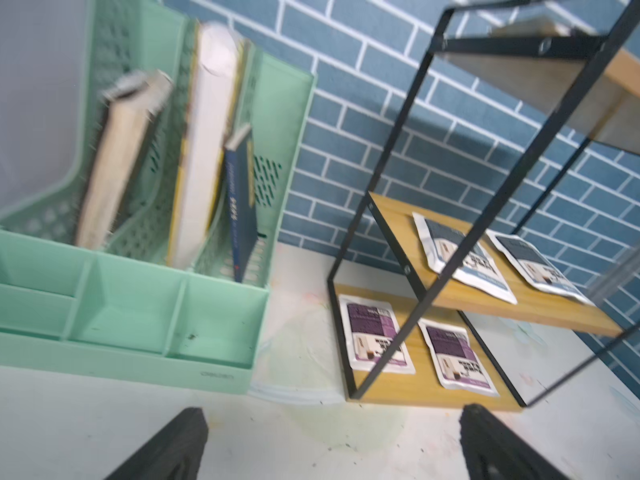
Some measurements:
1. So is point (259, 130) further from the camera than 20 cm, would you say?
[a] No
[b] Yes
b
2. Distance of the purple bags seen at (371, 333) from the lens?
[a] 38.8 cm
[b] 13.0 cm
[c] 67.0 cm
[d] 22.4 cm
a
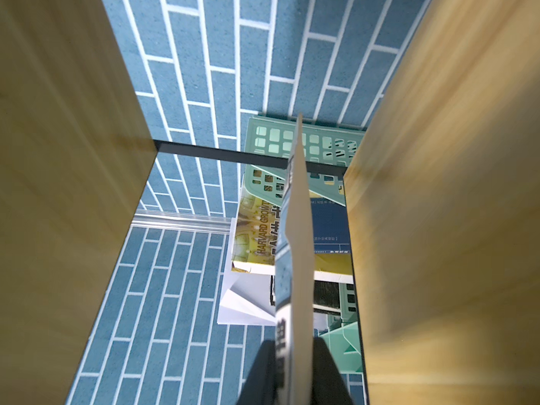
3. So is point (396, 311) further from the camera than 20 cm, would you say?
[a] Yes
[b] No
b
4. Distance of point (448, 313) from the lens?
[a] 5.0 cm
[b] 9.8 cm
b
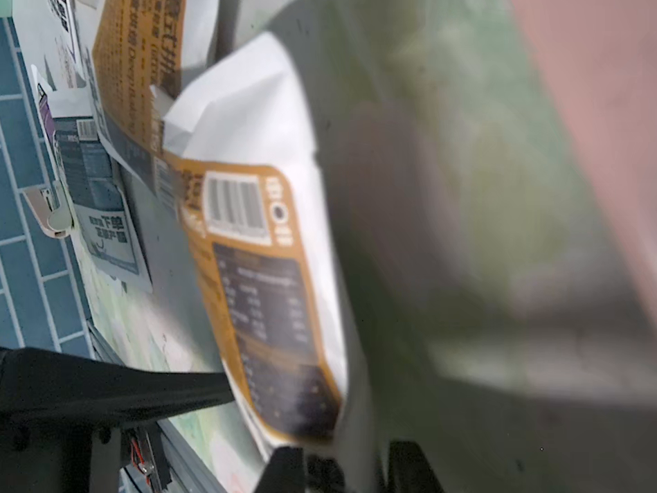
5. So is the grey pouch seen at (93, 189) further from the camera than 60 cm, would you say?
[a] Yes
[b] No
b
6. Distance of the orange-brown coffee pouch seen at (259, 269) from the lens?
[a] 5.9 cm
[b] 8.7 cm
b
